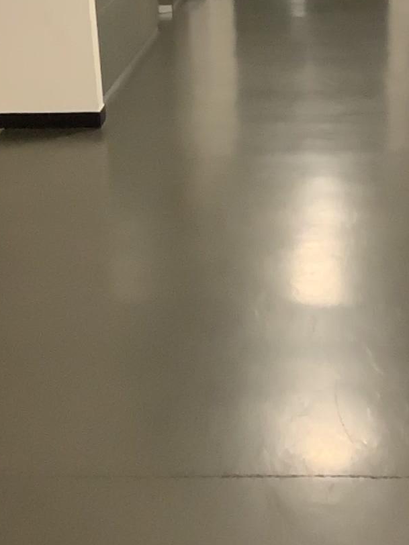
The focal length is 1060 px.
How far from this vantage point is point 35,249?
426 centimetres

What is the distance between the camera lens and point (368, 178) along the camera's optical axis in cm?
492

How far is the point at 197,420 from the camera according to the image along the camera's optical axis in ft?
9.77

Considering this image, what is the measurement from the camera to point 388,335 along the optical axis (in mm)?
3415

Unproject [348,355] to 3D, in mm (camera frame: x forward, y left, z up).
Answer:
(3302, -445, -255)

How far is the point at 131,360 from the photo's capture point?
334cm

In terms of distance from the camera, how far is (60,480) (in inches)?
107

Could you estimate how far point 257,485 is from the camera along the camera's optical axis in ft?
8.74

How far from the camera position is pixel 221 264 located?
403 centimetres

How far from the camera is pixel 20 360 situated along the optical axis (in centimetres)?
336
